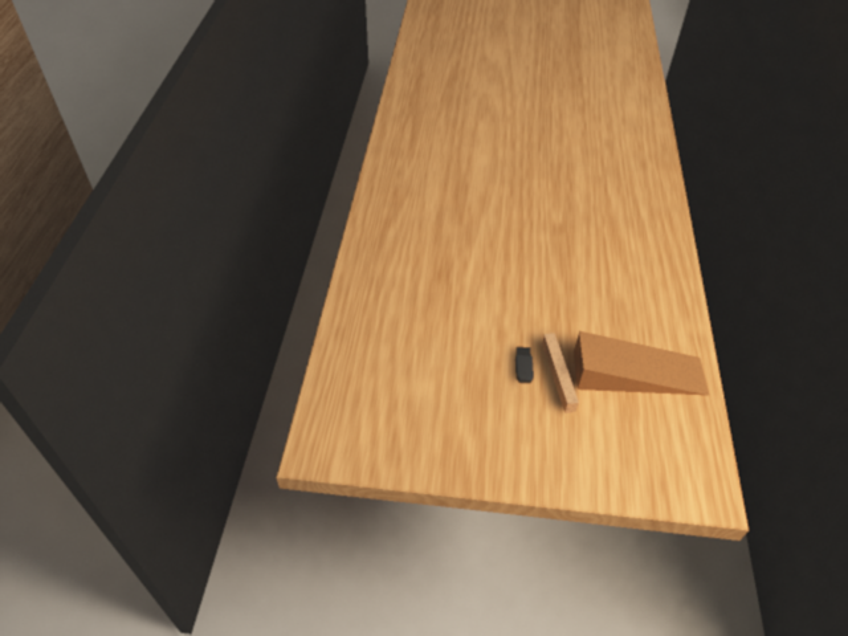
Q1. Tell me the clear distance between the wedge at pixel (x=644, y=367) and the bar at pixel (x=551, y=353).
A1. 11 mm

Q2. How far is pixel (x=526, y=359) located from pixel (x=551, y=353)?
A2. 32 mm

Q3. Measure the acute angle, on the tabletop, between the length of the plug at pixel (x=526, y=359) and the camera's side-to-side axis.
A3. 88°

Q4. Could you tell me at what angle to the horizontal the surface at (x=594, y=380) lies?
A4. 90°

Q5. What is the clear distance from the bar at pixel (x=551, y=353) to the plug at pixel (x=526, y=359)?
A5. 19 mm

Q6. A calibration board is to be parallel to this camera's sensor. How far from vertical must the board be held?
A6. 50°

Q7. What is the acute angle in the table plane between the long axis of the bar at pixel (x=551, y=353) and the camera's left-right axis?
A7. 81°

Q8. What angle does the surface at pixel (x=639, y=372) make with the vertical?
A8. 76°

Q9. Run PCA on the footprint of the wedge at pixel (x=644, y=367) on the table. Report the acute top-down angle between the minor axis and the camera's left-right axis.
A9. 88°

